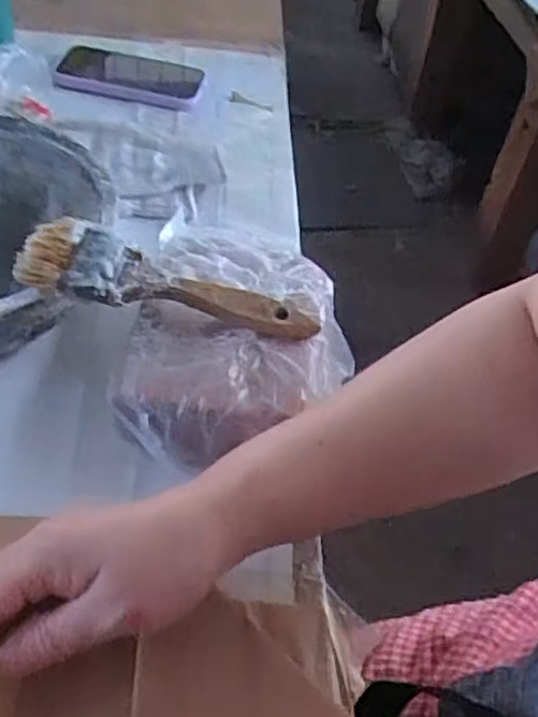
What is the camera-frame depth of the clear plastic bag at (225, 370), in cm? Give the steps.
Edge pixels: (197, 224), (197, 471)
Actual span across the view ~ 16.1 cm
Apparent span = 471 - 224 = 247 px
Focal length ~ 690 px
Distance = focal length * actual span / apparent span = 690 * 16.1 / 247 = 45.0 cm
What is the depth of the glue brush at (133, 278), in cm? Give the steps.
Edge pixels: (12, 266), (321, 326)
Actual span across the view ~ 18.6 cm
Apparent span = sqrt((321 - 12)**2 + (326 - 266)**2) = 315 px
Distance = focal length * actual span / apparent span = 690 * 18.6 / 315 = 40.7 cm
